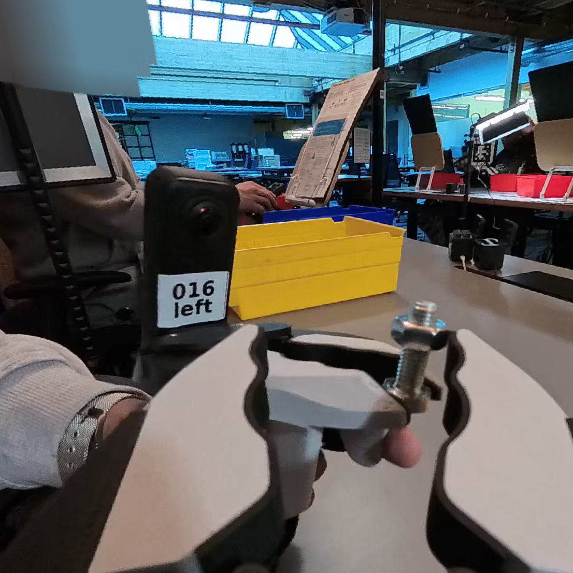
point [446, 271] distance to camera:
0.817 metres
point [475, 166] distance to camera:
2.834 metres
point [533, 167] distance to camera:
2.632 metres
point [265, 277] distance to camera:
0.584 metres
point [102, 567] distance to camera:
0.061 metres
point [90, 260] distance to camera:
1.215 metres
